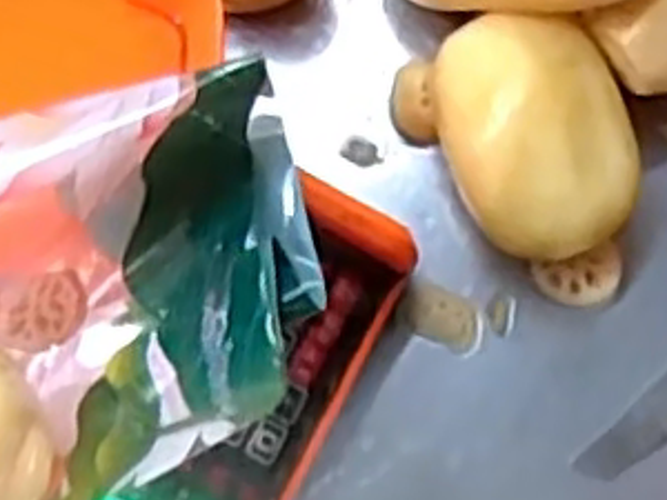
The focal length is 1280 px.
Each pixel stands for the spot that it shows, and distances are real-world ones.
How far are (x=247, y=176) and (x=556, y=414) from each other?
18.8cm

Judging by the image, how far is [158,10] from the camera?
467 millimetres

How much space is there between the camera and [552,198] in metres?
0.512

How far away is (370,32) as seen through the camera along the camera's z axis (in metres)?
0.606

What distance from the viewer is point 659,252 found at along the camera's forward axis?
1.817 ft

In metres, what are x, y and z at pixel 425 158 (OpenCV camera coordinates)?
(0.041, -0.041, 0.570)

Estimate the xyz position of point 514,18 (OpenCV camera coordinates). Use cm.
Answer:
(7.6, -9.7, 52.9)

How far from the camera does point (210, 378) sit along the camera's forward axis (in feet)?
1.299

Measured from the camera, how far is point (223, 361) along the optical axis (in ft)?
1.300

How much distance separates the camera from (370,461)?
534mm

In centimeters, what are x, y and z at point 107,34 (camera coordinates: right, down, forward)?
(-8.1, -7.9, 48.0)

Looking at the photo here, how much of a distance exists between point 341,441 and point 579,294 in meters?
0.118

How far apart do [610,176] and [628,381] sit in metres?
0.091

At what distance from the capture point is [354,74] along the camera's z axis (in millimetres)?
613

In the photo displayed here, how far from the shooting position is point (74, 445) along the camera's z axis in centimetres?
41.0
